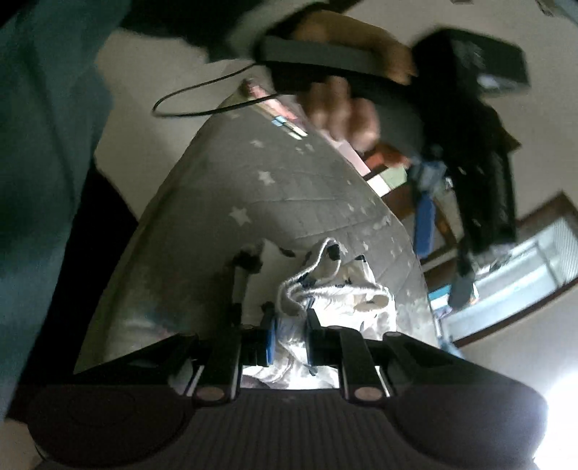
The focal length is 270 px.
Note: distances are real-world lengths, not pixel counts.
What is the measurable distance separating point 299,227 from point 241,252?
0.397 ft

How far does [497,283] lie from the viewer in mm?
3326

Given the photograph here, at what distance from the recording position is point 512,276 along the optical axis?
3161 mm

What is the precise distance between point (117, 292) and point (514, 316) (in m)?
2.369

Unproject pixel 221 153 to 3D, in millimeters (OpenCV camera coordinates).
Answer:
(-78, -113, 289)

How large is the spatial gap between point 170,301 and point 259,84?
498 millimetres

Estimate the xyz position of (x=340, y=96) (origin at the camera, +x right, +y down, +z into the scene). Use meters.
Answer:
(0.035, -0.105, 0.159)

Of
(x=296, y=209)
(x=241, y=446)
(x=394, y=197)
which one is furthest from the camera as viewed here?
(x=394, y=197)

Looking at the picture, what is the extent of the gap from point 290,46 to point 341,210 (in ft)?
1.154

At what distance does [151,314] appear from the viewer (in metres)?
0.153

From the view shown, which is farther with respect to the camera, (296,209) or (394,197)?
(394,197)

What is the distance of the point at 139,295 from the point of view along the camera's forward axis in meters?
0.152

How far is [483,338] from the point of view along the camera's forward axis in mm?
1644

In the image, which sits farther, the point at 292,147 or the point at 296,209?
the point at 292,147

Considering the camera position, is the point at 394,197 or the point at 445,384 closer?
the point at 445,384

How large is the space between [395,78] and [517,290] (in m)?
4.729

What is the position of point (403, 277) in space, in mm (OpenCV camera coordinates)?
(279, 62, 617)

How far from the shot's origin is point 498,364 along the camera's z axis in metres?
1.435

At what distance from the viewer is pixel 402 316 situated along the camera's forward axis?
1.623 feet

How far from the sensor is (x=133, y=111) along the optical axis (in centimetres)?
104.7

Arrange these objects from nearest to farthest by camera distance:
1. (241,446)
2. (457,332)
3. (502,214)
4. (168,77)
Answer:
1. (241,446)
2. (502,214)
3. (168,77)
4. (457,332)

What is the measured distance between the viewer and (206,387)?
5.7 cm

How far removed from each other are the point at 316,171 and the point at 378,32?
1.119 feet
